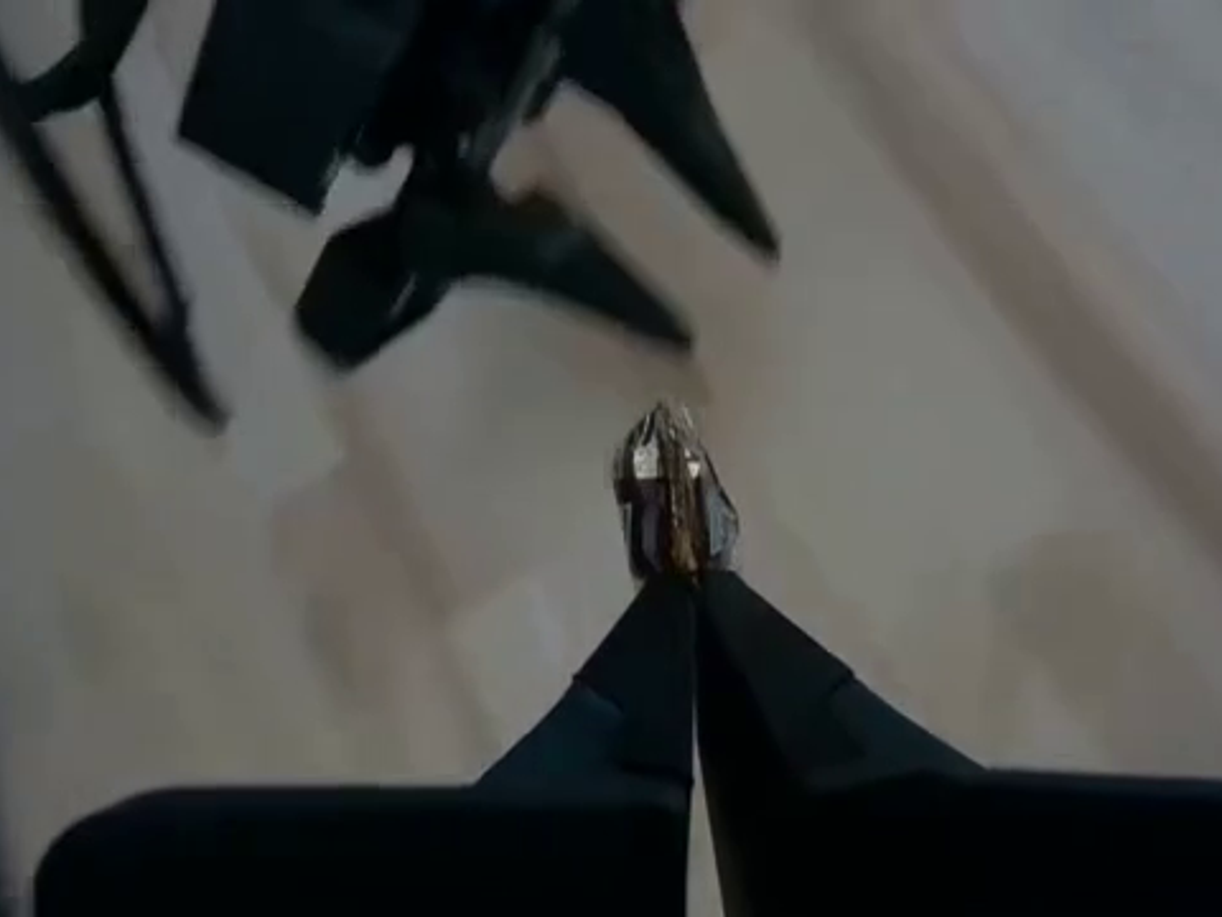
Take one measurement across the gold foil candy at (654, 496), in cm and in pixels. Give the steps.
Actual span ≈ 1.5 cm
Opposite edges: (616, 505), (718, 483)
Span in the image = √((718 - 616)² + (505 - 483)²) = 104 px
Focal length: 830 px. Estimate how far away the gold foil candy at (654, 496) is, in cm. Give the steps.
Distance from the camera = focal length · actual span / span in the image = 830 · 1.5 / 104 = 12.0 cm
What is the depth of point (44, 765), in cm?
33.0
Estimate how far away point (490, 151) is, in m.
0.223
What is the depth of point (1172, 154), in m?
0.317
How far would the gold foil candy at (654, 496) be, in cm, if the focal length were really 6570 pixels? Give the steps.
Distance from the camera = focal length · actual span / span in the image = 6570 · 1.5 / 104 = 94.8 cm
